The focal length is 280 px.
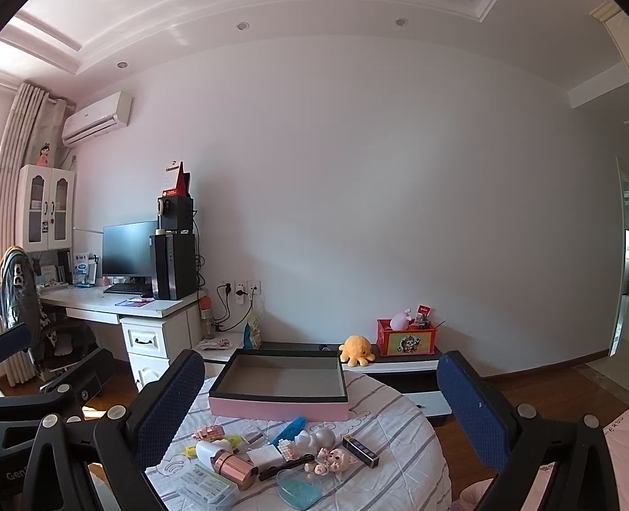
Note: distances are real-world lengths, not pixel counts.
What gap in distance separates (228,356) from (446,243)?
4.821ft

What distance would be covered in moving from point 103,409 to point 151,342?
790 millimetres

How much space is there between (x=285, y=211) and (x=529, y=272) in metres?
1.807

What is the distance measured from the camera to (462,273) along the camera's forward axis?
164.2 cm

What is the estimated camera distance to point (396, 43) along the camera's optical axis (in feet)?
5.205

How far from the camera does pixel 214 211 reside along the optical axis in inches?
67.13

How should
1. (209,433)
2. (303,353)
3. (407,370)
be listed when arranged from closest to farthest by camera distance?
1. (209,433)
2. (303,353)
3. (407,370)

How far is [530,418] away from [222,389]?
0.616 m

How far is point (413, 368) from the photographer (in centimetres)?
130.9

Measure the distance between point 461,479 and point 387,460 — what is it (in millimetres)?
1030

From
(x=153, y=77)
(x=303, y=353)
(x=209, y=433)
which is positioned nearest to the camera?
(x=209, y=433)

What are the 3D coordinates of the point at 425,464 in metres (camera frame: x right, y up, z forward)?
(0.179, -0.331, 0.327)

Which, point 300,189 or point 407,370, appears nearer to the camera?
point 407,370

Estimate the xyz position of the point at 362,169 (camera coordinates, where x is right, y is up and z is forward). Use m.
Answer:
(0.295, 0.534, 1.654)

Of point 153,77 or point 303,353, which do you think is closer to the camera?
point 303,353

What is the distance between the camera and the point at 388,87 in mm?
1619

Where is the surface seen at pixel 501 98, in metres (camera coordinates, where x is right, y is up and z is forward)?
(1.452, 1.268, 1.561)

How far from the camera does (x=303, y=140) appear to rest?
1.664 meters

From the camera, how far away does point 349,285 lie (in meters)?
1.681

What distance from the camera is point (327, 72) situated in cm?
163.5

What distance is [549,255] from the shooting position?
1.593 metres

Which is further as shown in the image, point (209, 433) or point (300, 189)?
point (300, 189)

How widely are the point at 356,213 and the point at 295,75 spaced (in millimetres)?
1075
